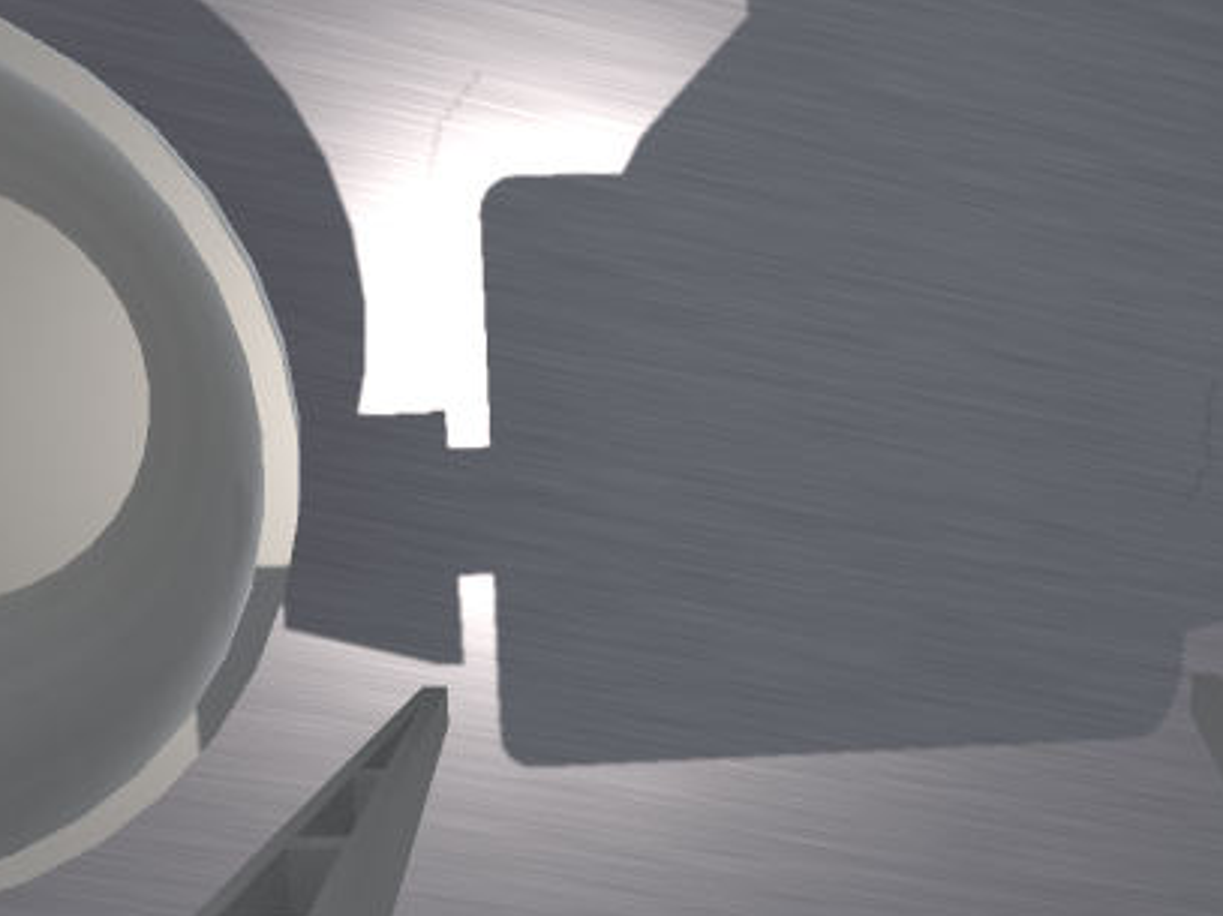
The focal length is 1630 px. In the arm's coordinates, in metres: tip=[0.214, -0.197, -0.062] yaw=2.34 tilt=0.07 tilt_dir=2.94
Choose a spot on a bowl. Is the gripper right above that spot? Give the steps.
Bowl: at (22, 454)
Spot straight below the gripper: (808, 651)
Gap right in the image ≈ -0.085 m
Gap up in the image ≈ 0.027 m
Image right, in the arm's axes = (cos(yaw), sin(yaw)) = (cos(2.34), sin(2.34)) = (-0.696, 0.718)
Image up, in the arm's axes = (-sin(yaw), cos(yaw)) = (-0.718, -0.696)
Move = gap right · image right + gap up · image up = -0.085 · (-0.696, 0.718) + 0.027 · (-0.718, -0.696) = (0.040, -0.080) m
Target = tip + move = (0.214, -0.197) + (0.040, -0.080) = (0.254, -0.277) m
Distance to move = √(0.040² + (-0.080)²) = 0.089 m
Lined up (within 0.02 m)? 0.089 ≥ 0.02, so no
